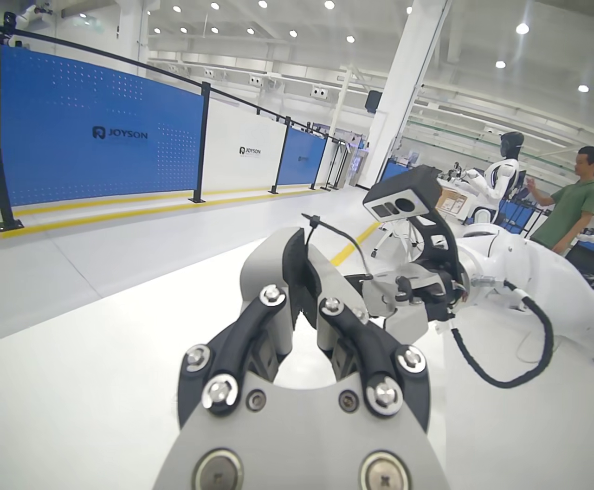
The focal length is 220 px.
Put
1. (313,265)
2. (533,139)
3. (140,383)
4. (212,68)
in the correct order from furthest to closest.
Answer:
1. (212,68)
2. (533,139)
3. (140,383)
4. (313,265)

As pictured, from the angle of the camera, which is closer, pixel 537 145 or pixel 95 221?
pixel 95 221

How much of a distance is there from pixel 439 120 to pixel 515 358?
5482 millimetres

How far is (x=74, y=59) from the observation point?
1.255 metres

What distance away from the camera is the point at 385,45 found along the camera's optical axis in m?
4.490

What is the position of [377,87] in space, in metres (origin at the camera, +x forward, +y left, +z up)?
(4.890, -1.716, 3.586)

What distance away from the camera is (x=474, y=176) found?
1903 millimetres

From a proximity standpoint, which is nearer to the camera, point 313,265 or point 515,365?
point 313,265

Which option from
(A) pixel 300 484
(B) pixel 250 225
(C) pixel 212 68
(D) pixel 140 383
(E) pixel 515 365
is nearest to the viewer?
(A) pixel 300 484

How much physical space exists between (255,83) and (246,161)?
12.713 ft

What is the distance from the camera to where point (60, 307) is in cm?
102.3

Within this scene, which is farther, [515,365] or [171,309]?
[515,365]

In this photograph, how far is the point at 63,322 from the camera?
32.7 centimetres

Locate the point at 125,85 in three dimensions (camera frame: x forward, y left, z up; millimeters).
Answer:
(1554, 1327, 1200)

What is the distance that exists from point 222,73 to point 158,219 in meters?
5.285

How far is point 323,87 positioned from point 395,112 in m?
2.106

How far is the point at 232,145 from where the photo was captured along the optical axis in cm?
264.5

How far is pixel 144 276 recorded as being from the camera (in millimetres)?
1374

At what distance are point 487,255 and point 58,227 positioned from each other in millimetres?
2420

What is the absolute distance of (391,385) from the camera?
0.061 m

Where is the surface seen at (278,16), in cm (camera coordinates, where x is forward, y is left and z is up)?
(446.0, 51.0, 490.5)

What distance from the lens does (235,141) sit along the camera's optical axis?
8.696 feet

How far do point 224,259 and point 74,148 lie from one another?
1.840m
